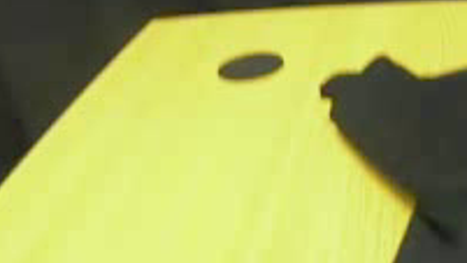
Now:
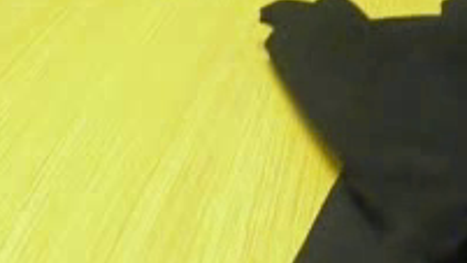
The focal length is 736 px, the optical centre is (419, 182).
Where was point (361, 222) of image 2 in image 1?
[435, 241]
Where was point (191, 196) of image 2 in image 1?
[286, 244]
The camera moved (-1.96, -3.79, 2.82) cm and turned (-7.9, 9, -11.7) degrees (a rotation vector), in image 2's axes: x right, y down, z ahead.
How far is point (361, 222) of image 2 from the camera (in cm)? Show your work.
Same point in image 1: (435, 241)
Lens distortion: too large to triangulate
Depth by eye ≈ 28.7 cm
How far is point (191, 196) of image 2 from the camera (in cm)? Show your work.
Same point in image 1: (286, 244)
Lens distortion: too large to triangulate
Depth by eye ≈ 29.8 cm
